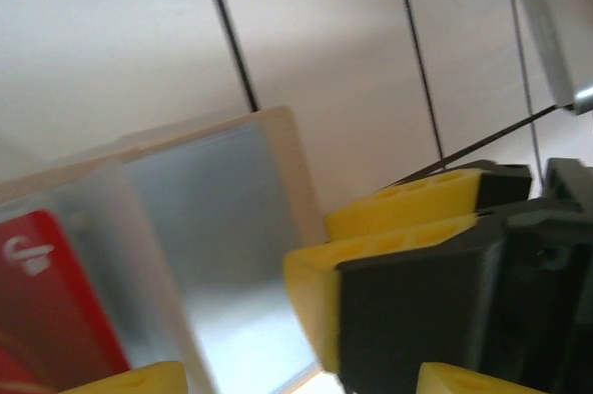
Operator: From the wrist camera, does the holder located at (233, 274) show up left or right of the gripper?
A) left
B) right
Robot: A)
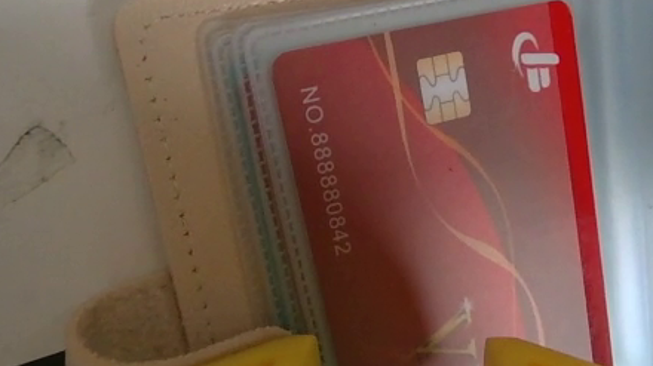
Operator: From the wrist camera, does the card holder located at (161, 125) show up left or right of the gripper?
A) left
B) right
Robot: A)
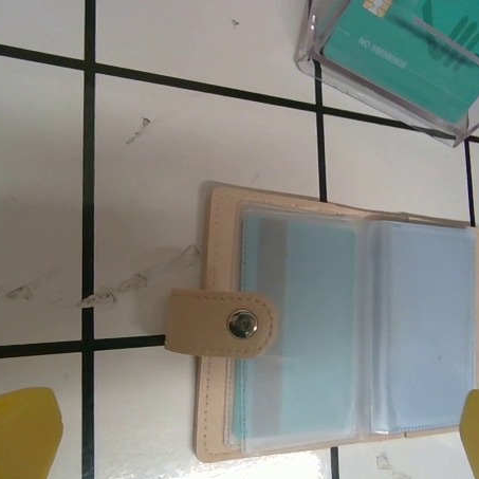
Operator: From the wrist camera, does the holder located at (342, 328) show up left or right of the gripper?
A) left
B) right
Robot: B)
